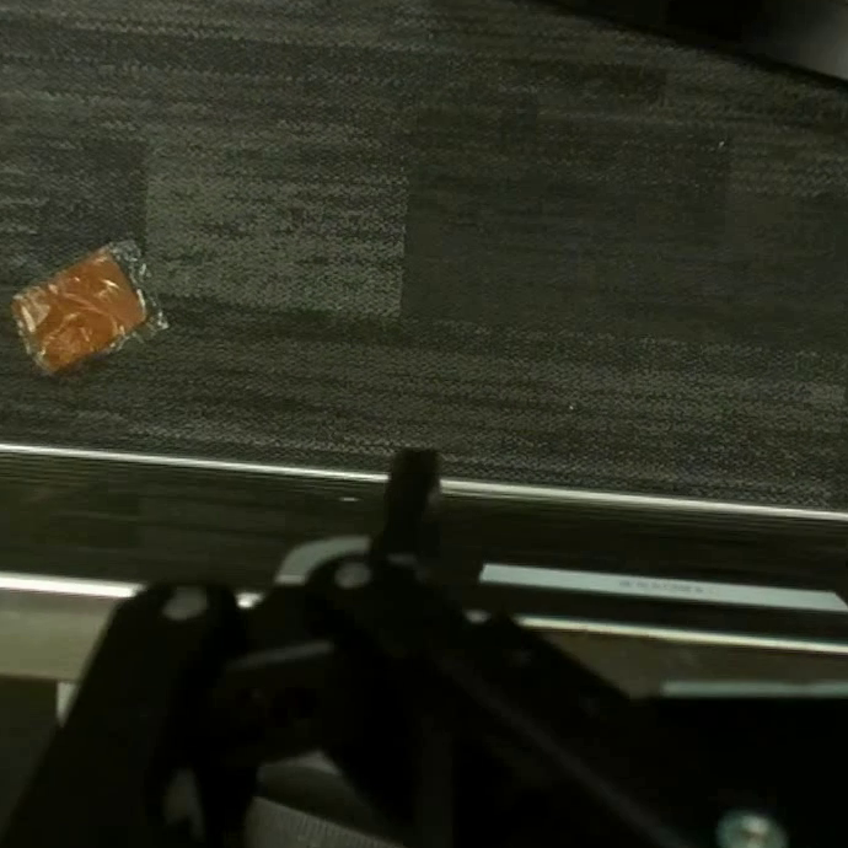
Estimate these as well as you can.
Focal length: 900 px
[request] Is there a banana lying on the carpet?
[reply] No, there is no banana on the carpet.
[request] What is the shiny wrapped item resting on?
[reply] The shiny wrapped item is resting on the dark patterned carpet.
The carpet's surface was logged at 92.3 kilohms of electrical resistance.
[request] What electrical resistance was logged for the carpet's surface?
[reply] 92.3 kilohms
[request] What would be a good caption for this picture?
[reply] A dark gripper reaches out over a grey carpet where a small clear-wrapped item lies.
[request] Depth to the orange packet at (85,309), please. (in cm) Roughly is fine. Leave out the unit.
[reply] 103
